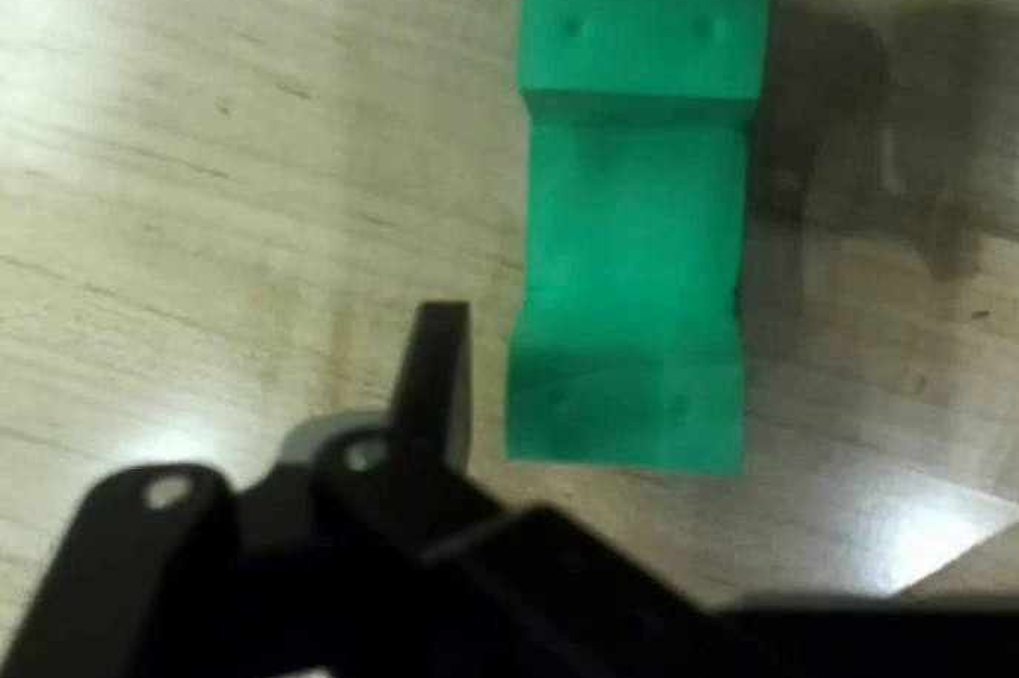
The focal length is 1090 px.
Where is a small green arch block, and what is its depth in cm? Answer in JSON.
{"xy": [634, 227], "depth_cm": 18.0}
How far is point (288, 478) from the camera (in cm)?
11.7
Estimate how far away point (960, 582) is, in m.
0.206
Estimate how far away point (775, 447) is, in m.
0.206
